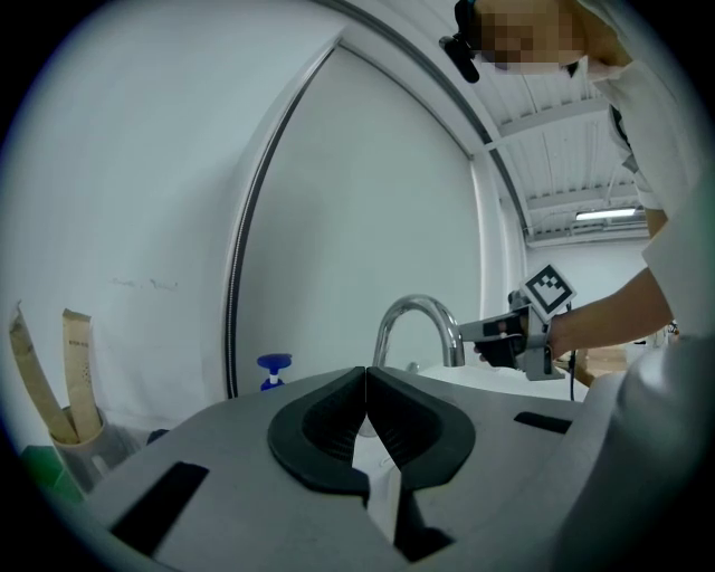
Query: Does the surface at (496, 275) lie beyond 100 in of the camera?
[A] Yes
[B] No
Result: B
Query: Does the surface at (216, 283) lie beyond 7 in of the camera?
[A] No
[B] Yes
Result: B
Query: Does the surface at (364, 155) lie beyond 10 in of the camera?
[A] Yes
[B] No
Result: A
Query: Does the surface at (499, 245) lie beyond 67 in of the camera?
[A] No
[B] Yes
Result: A
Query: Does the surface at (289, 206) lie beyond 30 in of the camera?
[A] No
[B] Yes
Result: A
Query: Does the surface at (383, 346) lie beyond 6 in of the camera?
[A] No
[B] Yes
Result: B
